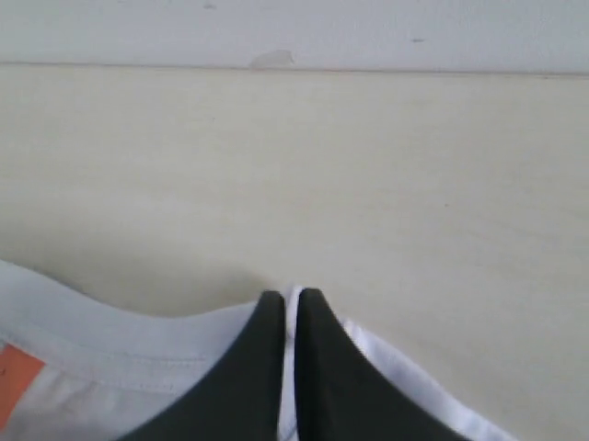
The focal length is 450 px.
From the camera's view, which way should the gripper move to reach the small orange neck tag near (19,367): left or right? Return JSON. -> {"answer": "left"}
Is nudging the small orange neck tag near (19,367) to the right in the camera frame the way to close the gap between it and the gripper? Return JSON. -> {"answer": "yes"}
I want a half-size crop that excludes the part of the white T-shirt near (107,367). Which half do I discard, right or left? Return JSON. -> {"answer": "left"}
